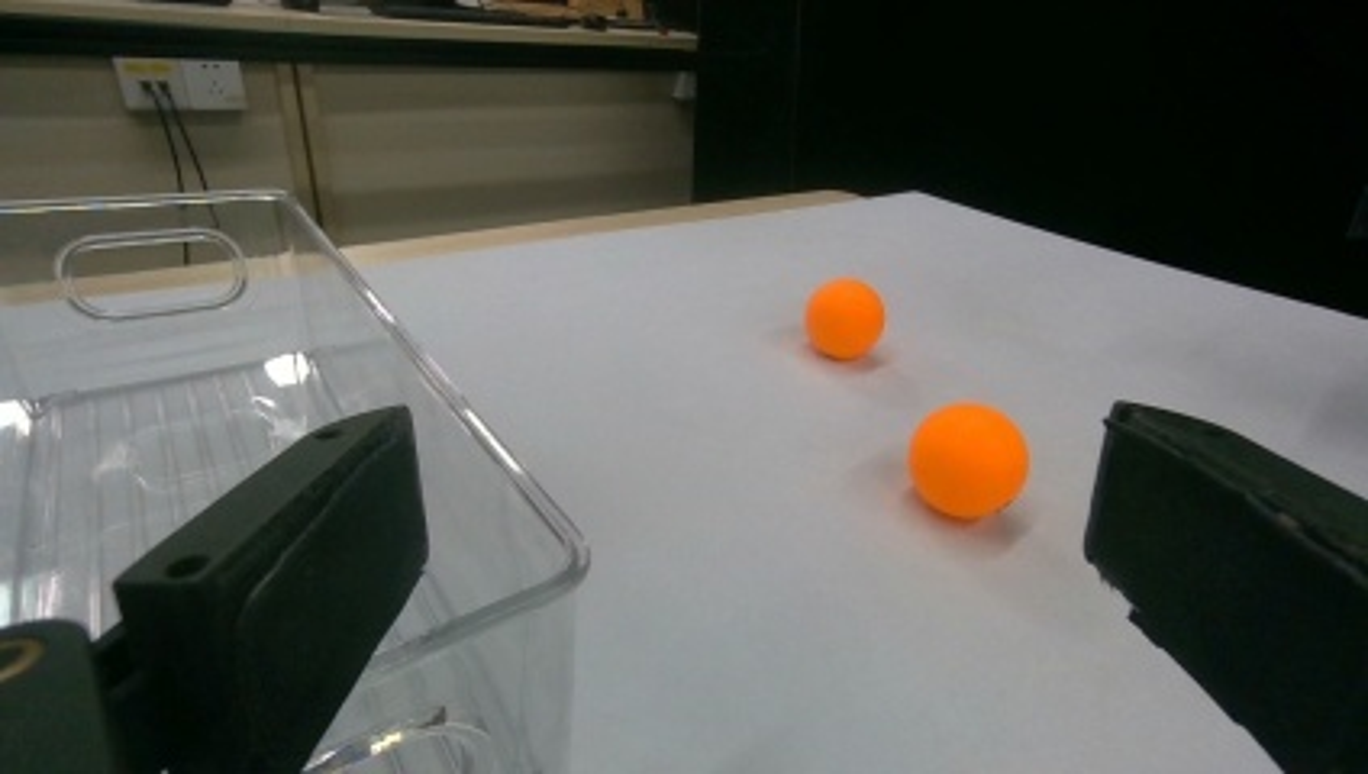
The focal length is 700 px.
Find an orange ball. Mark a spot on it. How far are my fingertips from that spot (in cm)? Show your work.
Where the fingertips would meet: pixel (744, 433), depth ≈ 11.4 cm
Orange ball: pixel (972, 453), depth ≈ 23.0 cm
Ahead = object depth - fingertip depth = 23.0 - 11.4 = 11.6 cm
Right of the fingertips ≈ 8.5 cm
Down from the fingertips ≈ 1.4 cm
Distance = √(ahead² + right² + down²) = √(11.6² + 8.5² + 1.4²) = 14.4 cm
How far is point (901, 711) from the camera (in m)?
0.180
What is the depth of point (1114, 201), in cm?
88.9
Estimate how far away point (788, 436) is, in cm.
29.0
